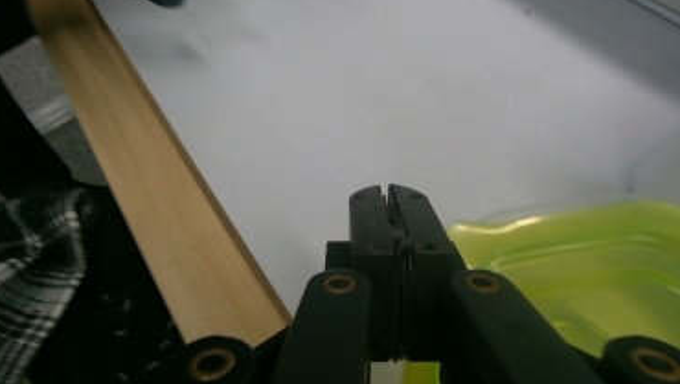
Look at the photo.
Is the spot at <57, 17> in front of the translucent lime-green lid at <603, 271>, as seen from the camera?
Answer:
nope
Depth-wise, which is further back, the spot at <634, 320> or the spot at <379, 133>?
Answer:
the spot at <379, 133>
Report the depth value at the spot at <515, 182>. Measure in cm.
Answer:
about 17.6 centimetres
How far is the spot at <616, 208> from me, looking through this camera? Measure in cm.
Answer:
about 16.1 centimetres
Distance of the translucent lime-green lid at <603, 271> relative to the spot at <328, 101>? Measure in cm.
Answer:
about 14.5 centimetres
